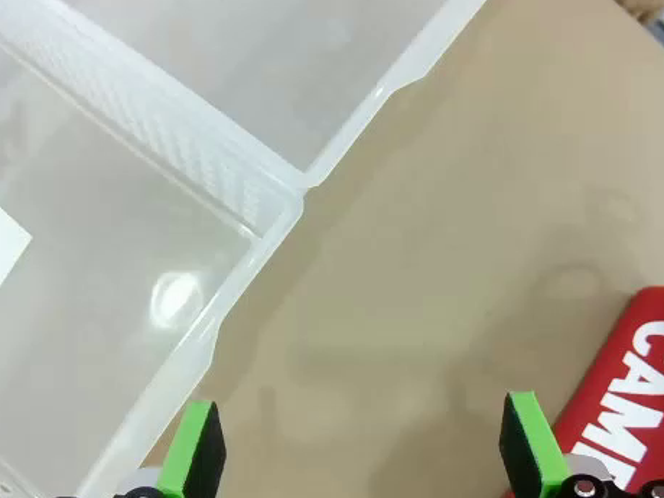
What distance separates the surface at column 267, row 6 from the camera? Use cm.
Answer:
28.0 centimeters
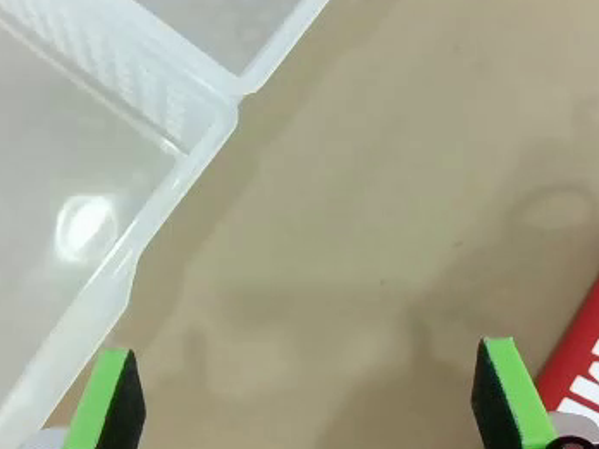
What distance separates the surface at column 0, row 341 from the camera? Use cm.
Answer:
23.5 centimeters
